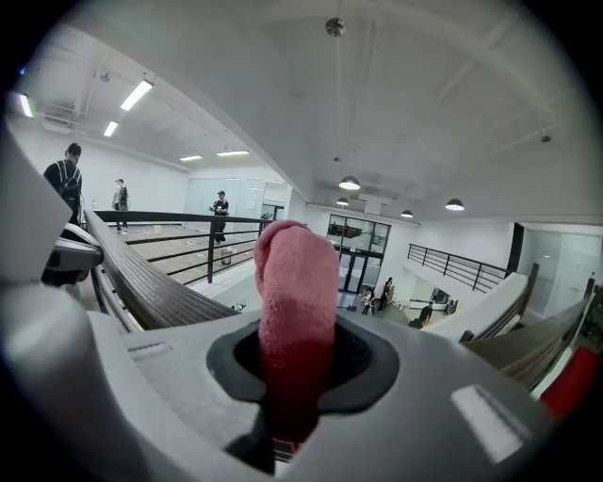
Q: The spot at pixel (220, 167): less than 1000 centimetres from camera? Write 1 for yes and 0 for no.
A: 1
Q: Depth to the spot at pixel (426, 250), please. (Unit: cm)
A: 509 centimetres
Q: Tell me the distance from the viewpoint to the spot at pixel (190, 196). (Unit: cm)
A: 519 centimetres
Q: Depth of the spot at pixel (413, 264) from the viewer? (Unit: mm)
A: 5888 millimetres
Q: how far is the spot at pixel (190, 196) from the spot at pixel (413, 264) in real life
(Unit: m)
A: 10.81 metres
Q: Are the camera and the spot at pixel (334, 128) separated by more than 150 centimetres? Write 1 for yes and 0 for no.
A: 1
